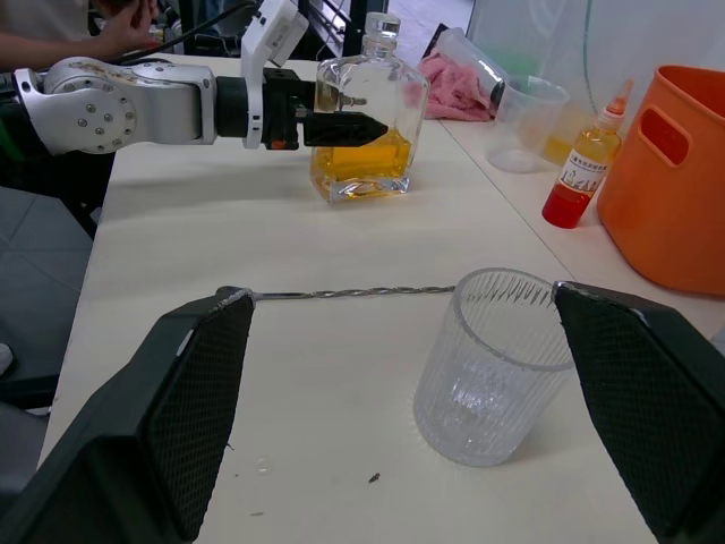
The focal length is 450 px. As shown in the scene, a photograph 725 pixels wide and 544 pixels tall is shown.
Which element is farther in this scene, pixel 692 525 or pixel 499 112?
pixel 499 112

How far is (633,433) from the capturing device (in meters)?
0.074

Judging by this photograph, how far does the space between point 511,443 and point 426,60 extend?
638mm

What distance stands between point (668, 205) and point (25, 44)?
3.395 feet

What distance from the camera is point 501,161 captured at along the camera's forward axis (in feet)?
1.739

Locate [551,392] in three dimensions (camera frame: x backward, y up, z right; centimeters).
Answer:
(-20.2, -5.8, 8.5)

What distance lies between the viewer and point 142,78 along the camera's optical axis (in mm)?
322

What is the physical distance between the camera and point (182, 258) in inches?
13.18

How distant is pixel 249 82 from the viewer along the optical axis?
347mm

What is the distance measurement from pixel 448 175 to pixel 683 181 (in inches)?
8.79

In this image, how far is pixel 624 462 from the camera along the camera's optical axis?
3.03 inches

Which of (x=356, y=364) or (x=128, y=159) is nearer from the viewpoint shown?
(x=356, y=364)

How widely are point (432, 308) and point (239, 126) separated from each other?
21.2cm

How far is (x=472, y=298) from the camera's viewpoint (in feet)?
0.770

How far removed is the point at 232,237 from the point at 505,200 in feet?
0.953

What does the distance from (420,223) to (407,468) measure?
23.5 cm

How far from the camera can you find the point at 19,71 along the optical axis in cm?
29.8

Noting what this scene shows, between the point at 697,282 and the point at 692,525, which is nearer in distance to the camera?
the point at 692,525

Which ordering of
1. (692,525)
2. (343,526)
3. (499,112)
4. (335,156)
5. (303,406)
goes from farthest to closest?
(499,112) > (335,156) > (303,406) > (343,526) > (692,525)

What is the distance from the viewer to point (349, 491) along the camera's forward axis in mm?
230

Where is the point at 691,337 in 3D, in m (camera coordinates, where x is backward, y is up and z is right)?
(-0.069, -0.011, 0.051)

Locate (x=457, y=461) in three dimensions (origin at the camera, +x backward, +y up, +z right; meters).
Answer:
(-0.249, -0.111, 0.051)

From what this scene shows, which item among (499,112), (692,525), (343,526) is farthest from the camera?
(499,112)
